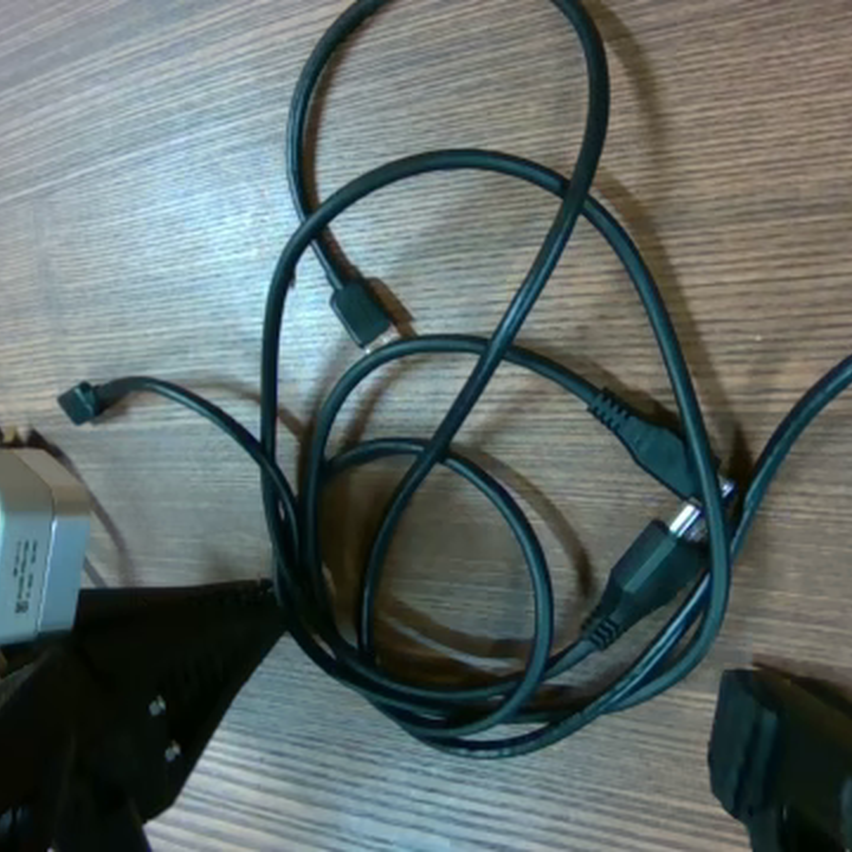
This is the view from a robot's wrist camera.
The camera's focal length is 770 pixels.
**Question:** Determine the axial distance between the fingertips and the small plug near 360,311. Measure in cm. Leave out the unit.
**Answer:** 17.7

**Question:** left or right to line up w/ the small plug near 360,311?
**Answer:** left

